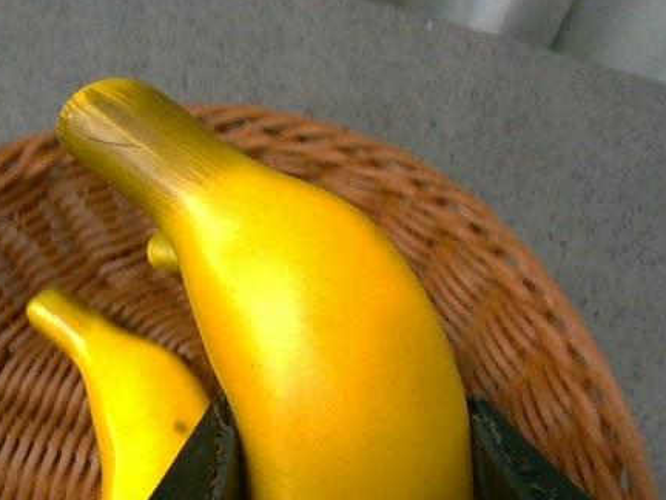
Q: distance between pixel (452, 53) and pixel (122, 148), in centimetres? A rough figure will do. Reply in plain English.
The estimated distance from pixel (122, 148) to pixel (452, 53) is 31 centimetres.

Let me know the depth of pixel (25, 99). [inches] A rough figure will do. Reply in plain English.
Pixel (25, 99) is at a depth of 12 inches.

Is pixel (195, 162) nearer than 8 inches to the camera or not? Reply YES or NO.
YES

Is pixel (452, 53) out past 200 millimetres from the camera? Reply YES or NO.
YES

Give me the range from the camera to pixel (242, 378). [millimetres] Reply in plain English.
Seen from the camera, pixel (242, 378) lies at a depth of 85 millimetres.

